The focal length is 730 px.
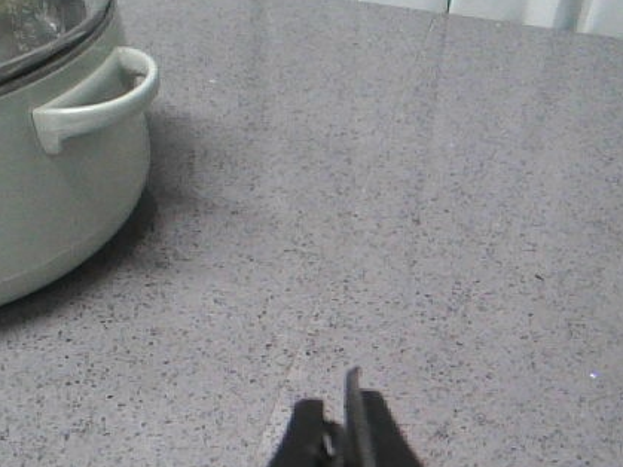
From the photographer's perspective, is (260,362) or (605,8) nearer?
(260,362)

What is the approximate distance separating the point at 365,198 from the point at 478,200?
7.8 centimetres

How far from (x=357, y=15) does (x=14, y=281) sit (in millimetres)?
459

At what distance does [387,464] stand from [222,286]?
1.145ft

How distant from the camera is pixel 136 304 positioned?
42.0cm

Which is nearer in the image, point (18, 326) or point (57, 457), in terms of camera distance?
point (57, 457)

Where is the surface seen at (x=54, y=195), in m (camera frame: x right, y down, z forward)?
(-0.131, -0.019, 0.378)

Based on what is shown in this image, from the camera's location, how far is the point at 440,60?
2.155 ft

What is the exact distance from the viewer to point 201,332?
0.404 meters

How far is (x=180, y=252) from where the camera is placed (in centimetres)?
45.4

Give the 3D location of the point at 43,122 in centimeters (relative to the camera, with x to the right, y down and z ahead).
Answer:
(-12.5, -5.2, 34.9)

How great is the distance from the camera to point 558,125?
1.890 feet

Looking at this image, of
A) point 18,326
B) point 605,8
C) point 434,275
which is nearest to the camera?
point 18,326

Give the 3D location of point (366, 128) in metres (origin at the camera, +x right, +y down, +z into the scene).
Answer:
(0.043, -0.081, 0.568)

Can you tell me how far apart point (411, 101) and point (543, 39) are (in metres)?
0.182

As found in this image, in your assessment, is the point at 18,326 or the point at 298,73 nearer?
the point at 18,326

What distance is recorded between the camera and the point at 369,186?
0.511 meters

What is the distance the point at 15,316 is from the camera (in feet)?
1.348

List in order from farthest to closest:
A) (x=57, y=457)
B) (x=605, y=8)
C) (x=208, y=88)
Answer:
(x=605, y=8)
(x=208, y=88)
(x=57, y=457)

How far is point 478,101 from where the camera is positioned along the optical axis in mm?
604

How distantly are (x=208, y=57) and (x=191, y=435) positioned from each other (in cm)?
39.1

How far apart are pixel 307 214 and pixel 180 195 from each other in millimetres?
88

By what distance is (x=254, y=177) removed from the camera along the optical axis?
0.516 meters
